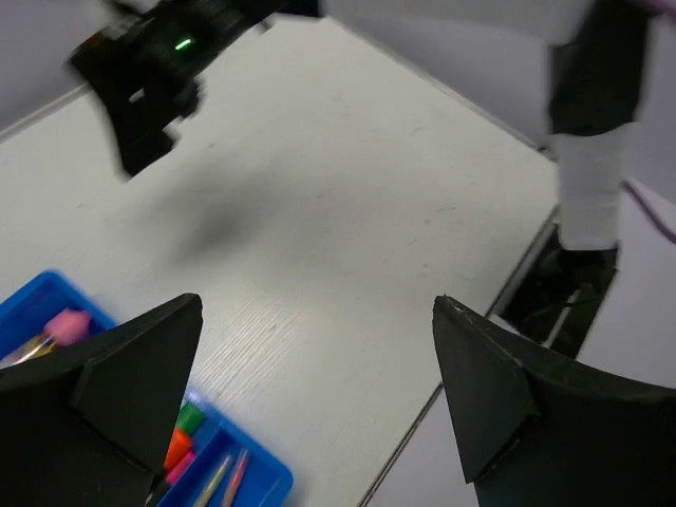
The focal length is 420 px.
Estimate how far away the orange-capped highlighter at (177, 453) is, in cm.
43.2
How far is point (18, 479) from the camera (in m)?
0.067
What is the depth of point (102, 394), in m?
0.087
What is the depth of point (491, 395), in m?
0.094
